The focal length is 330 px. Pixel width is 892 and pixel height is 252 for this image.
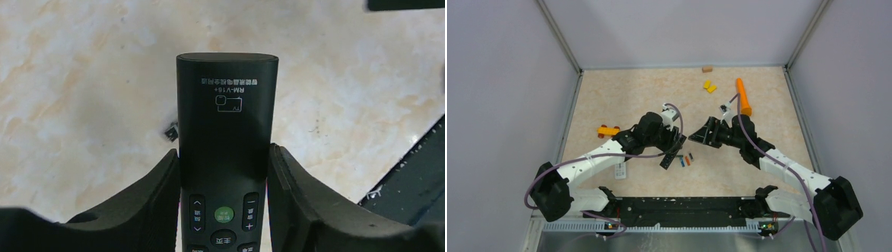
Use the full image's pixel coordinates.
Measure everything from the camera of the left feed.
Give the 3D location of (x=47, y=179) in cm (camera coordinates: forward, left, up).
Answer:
(23.9, 12.6, -3.9)

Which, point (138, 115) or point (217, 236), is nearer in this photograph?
point (217, 236)

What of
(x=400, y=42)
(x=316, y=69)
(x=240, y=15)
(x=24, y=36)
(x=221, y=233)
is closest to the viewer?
(x=221, y=233)

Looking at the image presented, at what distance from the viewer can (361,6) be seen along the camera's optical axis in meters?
0.307

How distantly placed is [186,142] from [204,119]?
0.013 m

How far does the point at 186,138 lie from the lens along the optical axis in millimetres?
135

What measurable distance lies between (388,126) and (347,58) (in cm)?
8.5

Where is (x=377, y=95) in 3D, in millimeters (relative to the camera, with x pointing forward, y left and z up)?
(323, -155, 30)

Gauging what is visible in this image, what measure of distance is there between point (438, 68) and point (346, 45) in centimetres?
12.2

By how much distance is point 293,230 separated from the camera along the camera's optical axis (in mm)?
102

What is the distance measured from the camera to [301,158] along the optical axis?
302 mm

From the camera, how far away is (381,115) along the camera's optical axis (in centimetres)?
32.6

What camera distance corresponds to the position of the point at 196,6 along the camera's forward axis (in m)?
0.260

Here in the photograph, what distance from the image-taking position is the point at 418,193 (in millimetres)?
346

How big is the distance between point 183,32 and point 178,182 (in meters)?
0.159

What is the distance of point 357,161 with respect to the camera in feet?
1.056

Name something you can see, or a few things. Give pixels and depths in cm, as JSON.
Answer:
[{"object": "remote", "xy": [226, 113], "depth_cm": 12.9}]

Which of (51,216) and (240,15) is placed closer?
(51,216)
